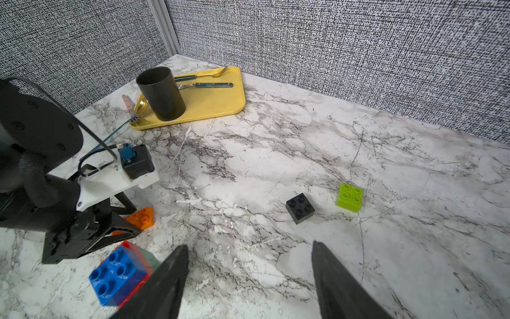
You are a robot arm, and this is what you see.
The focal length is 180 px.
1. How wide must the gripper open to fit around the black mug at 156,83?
It measures about 74 mm.
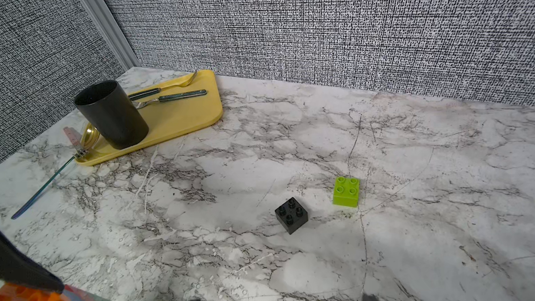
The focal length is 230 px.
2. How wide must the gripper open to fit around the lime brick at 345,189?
It measures about 32 mm.
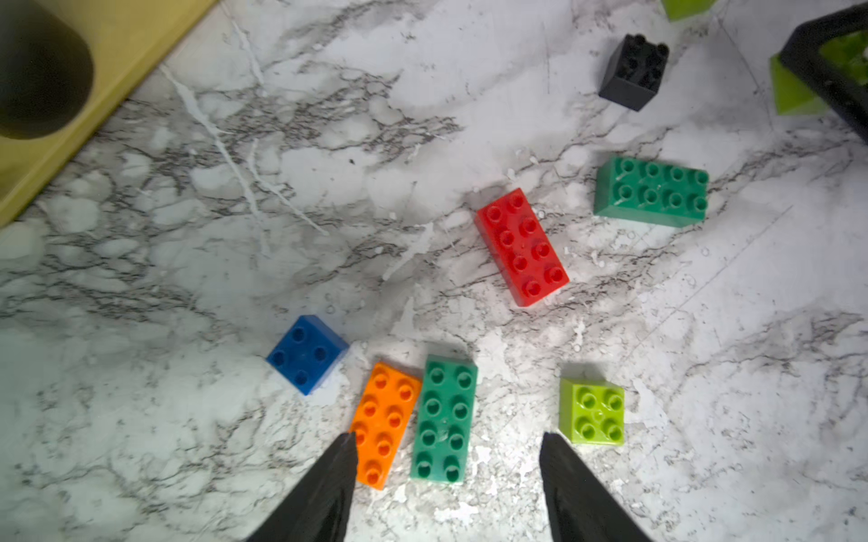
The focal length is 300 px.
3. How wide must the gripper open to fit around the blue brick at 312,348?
It measures about 31 mm.
